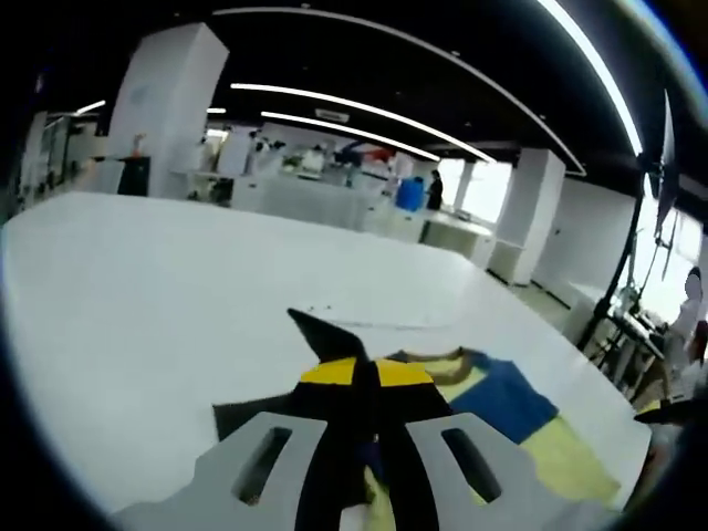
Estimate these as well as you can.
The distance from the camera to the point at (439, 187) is 4.6 m.
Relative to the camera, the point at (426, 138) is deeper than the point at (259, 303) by 5.6 m.
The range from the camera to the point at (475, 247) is 2.7 m.
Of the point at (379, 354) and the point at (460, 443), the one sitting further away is the point at (379, 354).
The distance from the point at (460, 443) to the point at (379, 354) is 0.3 m.
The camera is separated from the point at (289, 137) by 5.7 m.
